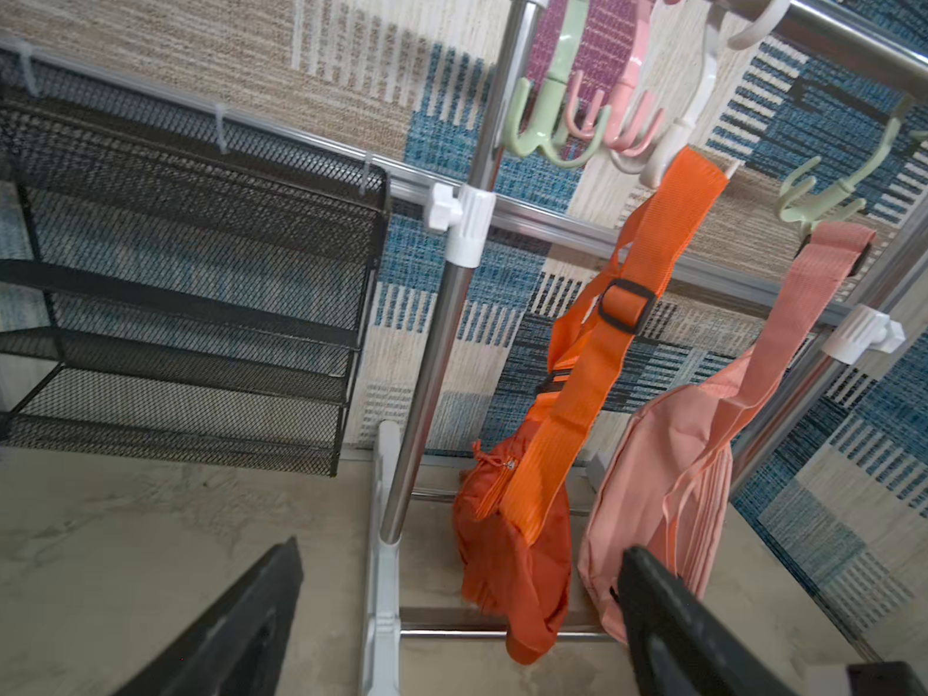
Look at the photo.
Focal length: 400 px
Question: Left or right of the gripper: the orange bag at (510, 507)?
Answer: Right.

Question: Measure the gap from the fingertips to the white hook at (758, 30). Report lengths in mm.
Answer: 317 millimetres.

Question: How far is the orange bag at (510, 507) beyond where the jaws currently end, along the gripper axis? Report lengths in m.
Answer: 0.164 metres.

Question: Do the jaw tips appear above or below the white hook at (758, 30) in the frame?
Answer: Below.

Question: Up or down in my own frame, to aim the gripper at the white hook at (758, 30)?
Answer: Up.

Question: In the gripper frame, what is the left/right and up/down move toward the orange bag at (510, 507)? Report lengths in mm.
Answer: Right by 38 millimetres; down by 163 millimetres.

